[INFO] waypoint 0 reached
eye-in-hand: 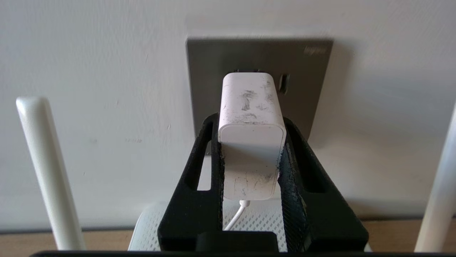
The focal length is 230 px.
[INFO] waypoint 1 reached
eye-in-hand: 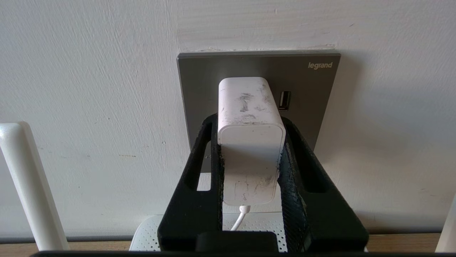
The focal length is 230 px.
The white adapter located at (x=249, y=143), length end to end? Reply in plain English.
Measured end to end, the white adapter located at (x=249, y=143) is approximately 7.2 cm.
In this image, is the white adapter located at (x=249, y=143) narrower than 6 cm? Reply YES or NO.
YES
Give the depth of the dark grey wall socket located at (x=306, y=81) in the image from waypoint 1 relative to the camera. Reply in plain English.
The camera depth at the dark grey wall socket located at (x=306, y=81) in the image from waypoint 1 is 13.7 cm.
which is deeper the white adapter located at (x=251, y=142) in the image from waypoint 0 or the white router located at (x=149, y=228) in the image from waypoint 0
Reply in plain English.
Of the pair the white adapter located at (x=251, y=142) in the image from waypoint 0 and the white router located at (x=149, y=228) in the image from waypoint 0, the one farther out is the white router.
